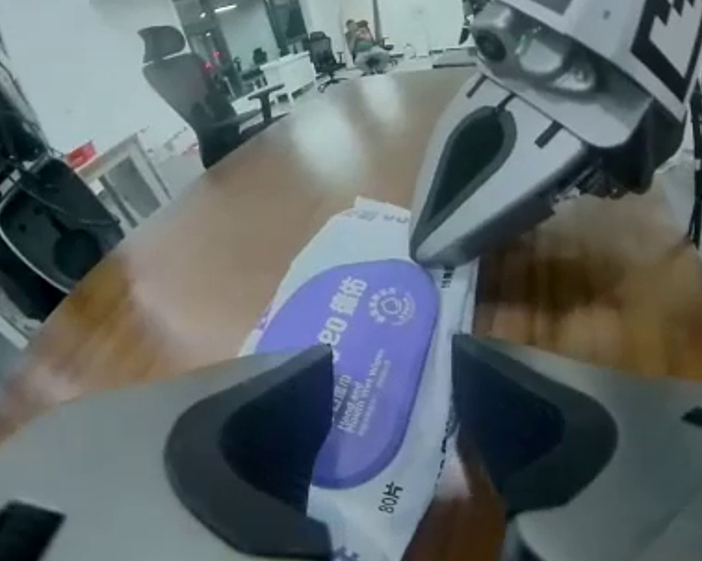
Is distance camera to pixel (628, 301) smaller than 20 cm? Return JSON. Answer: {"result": true}
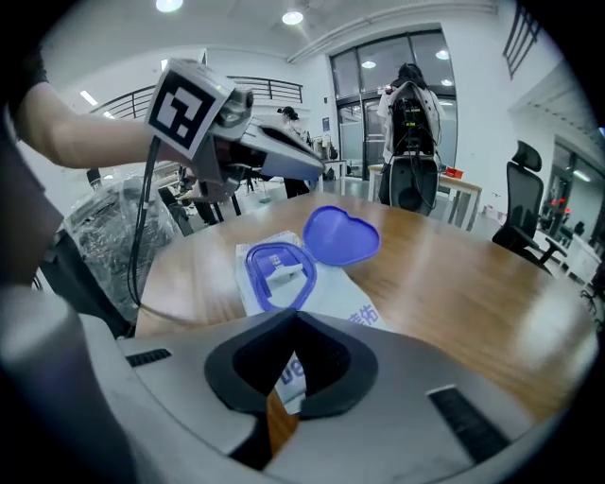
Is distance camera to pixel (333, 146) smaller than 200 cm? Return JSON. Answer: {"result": false}
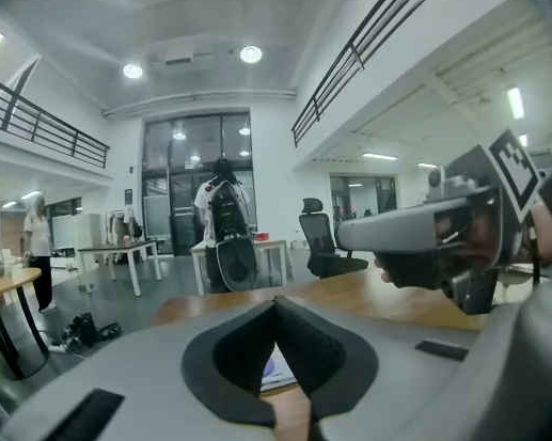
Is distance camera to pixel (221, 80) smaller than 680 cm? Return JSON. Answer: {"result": true}
